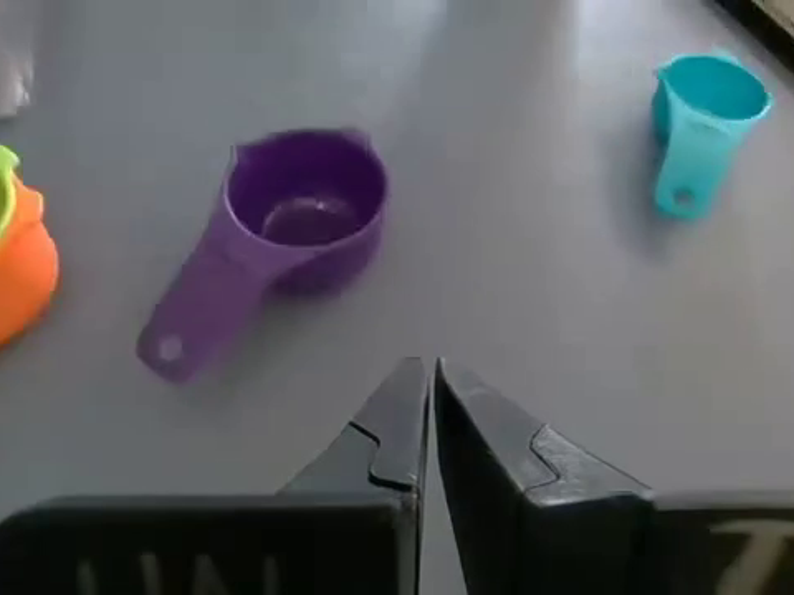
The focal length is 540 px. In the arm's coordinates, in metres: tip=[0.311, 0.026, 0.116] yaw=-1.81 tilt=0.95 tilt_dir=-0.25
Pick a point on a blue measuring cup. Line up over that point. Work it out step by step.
Blue measuring cup: pixel (712, 99)
Going straight down, the gripper lands at: (414, 520)
Offset right in the picture ≈ 0.195 m
Offset up in the picture ≈ 0.255 m
Picture right, in the arm's axes = (cos(yaw), sin(yaw)) = (cos(-1.81), sin(-1.81)) = (-0.237, -0.972)
Picture up, in the arm's axes = (-sin(yaw), cos(yaw)) = (0.972, -0.237)
Move = offset right × picture right + offset up × picture up = 0.195 × (-0.237, -0.972) + 0.255 × (0.972, -0.237) = (0.202, -0.250) m
Goal = tip + move = (0.311, 0.026) + (0.202, -0.250) = (0.513, -0.224) m
Length of the move = √(0.202² + (-0.250)²) = 0.321 m
Lined up before moving (within 0.02 m)? 0.321 ≥ 0.02, so no
